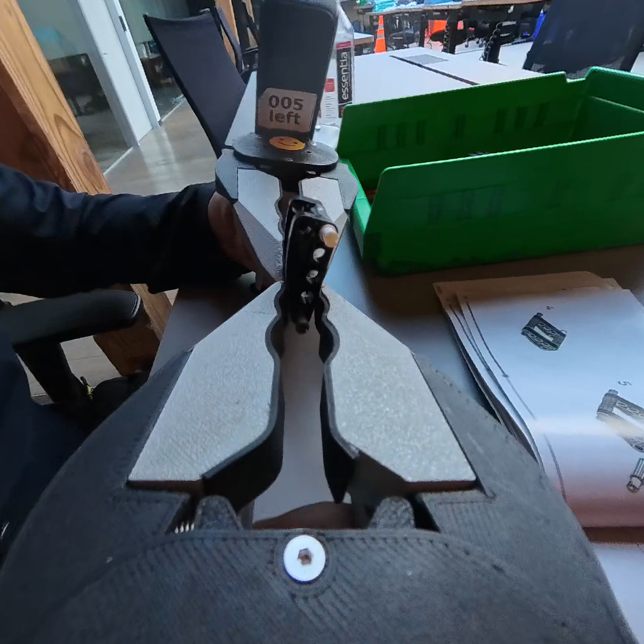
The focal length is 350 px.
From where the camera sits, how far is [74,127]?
2.522ft

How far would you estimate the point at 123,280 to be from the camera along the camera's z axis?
1.176 ft

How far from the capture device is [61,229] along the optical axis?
0.33 metres

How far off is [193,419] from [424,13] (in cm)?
553.7

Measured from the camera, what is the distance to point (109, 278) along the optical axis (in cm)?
35.8

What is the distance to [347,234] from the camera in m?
0.39

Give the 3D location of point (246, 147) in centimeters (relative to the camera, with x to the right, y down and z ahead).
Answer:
(-5.2, -11.8, 23.0)

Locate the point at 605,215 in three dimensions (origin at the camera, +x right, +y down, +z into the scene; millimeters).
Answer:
(228, -86, 295)

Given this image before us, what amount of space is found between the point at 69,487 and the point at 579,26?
5.899 feet

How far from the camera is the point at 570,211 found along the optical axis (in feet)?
0.94

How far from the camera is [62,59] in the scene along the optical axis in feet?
10.09

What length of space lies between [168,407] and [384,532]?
2.02 inches

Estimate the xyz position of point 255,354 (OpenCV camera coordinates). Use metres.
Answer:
(-0.019, 0.009, 0.094)

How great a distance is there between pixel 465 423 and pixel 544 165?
25.5cm

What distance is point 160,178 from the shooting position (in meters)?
3.05

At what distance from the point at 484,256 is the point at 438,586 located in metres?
0.31

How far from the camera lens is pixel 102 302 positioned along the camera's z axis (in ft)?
1.51

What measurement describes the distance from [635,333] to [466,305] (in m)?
0.10
